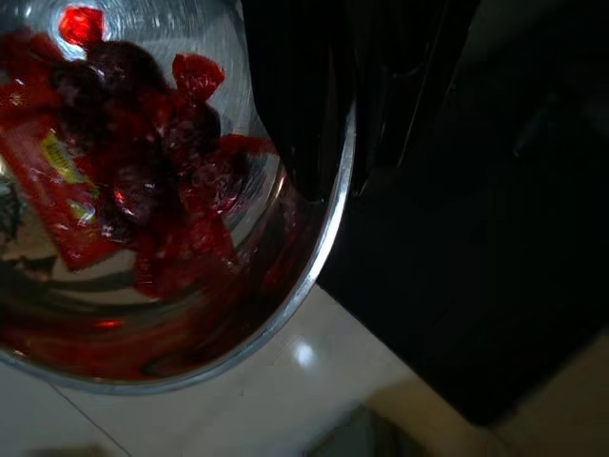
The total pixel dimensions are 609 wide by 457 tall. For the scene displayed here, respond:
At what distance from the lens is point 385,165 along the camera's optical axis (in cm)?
8.2

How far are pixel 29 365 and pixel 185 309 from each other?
5.2cm

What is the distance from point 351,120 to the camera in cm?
7.8

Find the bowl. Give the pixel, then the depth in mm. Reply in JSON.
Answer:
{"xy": [286, 305], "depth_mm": 105}

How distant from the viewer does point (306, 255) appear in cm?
10.6

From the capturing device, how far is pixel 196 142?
14.6cm

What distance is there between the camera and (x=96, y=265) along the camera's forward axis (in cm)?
15.7

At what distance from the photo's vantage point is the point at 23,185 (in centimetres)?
15.9

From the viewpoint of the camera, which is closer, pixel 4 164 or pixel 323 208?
pixel 323 208

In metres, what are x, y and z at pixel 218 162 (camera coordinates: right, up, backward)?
(-0.033, 0.023, -0.146)

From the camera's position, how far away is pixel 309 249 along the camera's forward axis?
10.4 cm

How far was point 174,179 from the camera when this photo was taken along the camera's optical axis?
0.508 feet

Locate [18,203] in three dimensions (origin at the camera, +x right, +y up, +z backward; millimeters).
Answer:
(-115, 8, -154)

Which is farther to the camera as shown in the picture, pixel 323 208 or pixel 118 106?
pixel 118 106

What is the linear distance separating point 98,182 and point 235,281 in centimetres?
7.0

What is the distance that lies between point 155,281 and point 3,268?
2.36 inches

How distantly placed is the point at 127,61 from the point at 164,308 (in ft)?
0.306
